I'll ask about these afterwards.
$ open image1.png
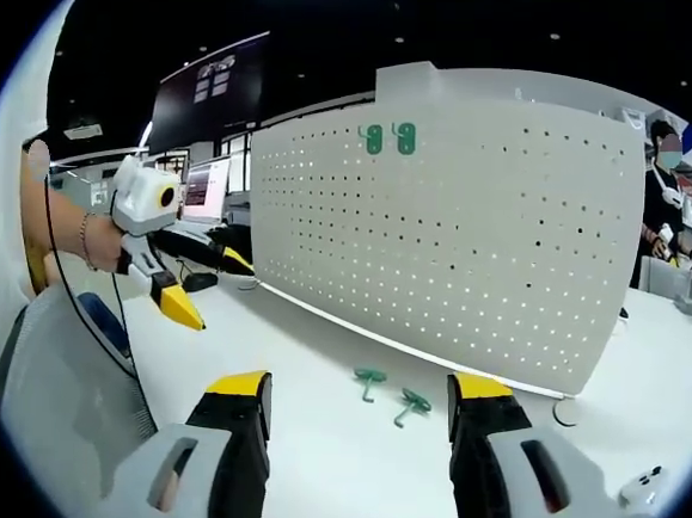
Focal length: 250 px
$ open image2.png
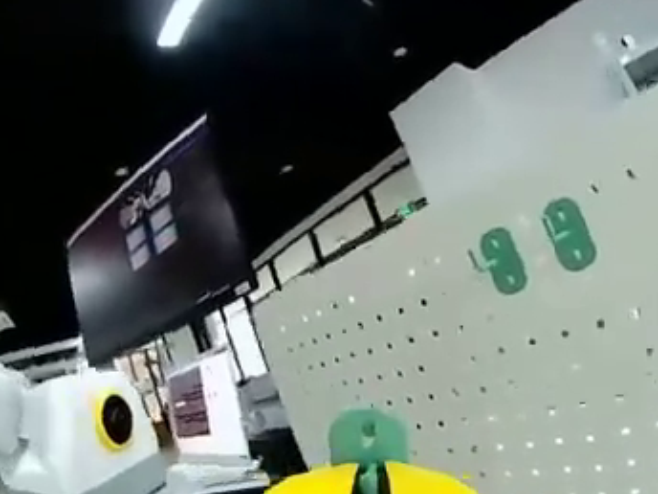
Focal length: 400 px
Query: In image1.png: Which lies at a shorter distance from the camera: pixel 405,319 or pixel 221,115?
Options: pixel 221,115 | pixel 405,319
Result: pixel 405,319
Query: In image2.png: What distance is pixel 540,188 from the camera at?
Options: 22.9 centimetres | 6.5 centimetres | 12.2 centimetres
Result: 22.9 centimetres
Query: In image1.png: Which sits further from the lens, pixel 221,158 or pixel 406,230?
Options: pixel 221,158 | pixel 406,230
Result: pixel 221,158
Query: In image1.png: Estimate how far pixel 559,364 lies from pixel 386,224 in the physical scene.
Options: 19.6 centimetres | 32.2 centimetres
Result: 32.2 centimetres
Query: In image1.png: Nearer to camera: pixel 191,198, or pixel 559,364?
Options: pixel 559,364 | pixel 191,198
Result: pixel 559,364
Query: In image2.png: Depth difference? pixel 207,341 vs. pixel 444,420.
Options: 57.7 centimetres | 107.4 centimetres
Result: 57.7 centimetres
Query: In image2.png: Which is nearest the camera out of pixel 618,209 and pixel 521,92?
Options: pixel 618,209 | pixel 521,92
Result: pixel 618,209
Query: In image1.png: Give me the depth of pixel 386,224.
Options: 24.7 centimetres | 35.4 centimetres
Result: 35.4 centimetres
